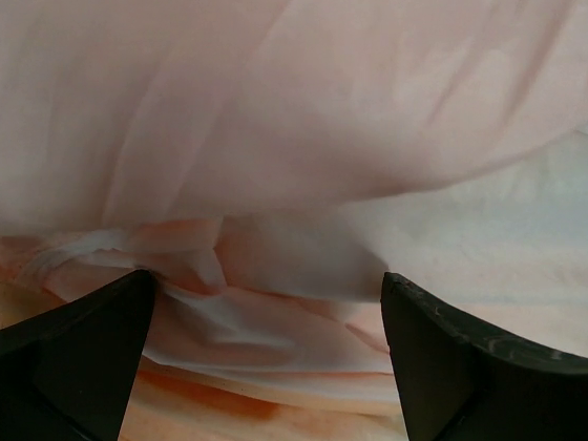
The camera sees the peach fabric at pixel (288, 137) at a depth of 0.136 m.
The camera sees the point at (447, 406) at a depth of 0.089 m.
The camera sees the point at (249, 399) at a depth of 0.187 m.
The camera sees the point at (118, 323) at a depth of 0.117 m.
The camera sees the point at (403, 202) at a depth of 0.152 m.
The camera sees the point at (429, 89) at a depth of 0.136 m.
